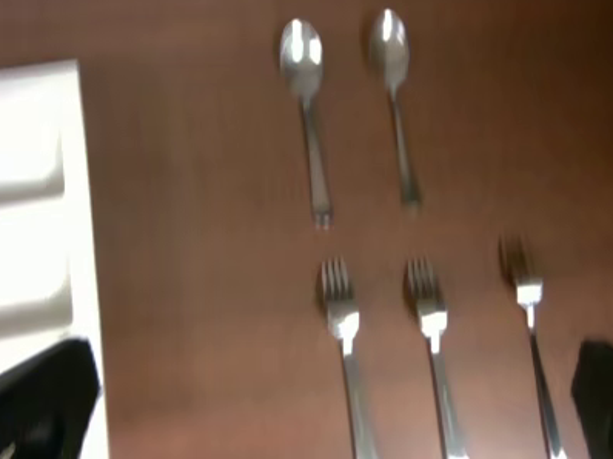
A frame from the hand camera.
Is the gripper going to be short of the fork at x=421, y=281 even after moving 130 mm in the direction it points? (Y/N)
Y
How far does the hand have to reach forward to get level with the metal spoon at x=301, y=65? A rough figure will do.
412 mm from the fingertips.
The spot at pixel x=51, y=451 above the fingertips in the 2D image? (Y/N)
N.
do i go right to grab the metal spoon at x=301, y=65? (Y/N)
N
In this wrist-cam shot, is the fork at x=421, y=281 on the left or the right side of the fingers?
Right, judging by the image.
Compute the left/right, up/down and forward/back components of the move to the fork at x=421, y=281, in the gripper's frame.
Shift 80 mm right, 197 mm down and 298 mm forward.
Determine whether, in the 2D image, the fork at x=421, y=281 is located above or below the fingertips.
In the 2D image, the fork at x=421, y=281 is above the fingertips.
